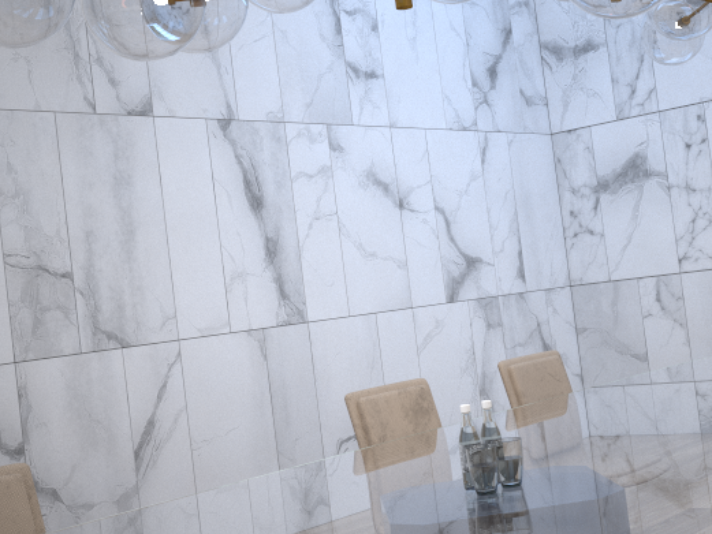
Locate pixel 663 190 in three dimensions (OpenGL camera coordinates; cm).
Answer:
(235, 59, -911)

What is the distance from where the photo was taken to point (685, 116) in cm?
895

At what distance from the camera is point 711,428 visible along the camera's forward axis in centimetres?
355

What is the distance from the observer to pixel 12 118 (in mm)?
6209

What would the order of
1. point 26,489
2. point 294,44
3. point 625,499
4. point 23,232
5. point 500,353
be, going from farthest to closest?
point 500,353 → point 294,44 → point 23,232 → point 26,489 → point 625,499

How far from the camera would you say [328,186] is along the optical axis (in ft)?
25.6

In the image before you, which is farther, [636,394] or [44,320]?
[44,320]

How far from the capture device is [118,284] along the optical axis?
656 centimetres

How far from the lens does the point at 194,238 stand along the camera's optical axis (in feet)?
22.9

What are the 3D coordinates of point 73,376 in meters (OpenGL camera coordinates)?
(-1.42, -0.55, -6.30)

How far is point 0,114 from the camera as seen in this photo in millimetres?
6162

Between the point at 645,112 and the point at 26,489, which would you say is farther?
the point at 645,112

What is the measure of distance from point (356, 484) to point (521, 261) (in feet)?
19.8

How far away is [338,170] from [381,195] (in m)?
0.43

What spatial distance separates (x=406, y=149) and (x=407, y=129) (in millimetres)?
150

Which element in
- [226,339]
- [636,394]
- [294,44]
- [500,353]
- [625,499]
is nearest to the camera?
[625,499]

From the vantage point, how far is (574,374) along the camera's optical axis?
31.7 ft

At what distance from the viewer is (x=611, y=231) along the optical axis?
9.45 m

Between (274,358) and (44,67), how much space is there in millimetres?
2138

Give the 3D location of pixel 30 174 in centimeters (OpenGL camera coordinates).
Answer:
(-162, 47, -625)

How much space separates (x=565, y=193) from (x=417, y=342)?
7.28 feet

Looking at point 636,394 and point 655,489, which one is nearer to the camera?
point 655,489

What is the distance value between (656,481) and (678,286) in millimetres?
6523
